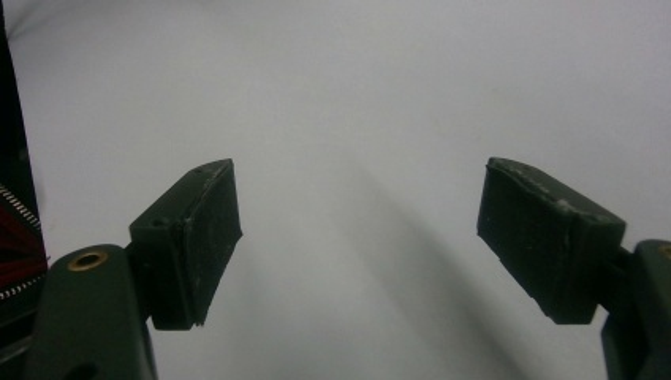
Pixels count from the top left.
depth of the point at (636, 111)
Looks like 14.1 cm.
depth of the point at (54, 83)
Looks like 27.2 cm.
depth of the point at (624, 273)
Looks like 6.5 cm.
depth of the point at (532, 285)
Looks like 7.9 cm.
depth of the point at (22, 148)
Looks like 24.1 cm.
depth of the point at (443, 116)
Looks like 16.4 cm.
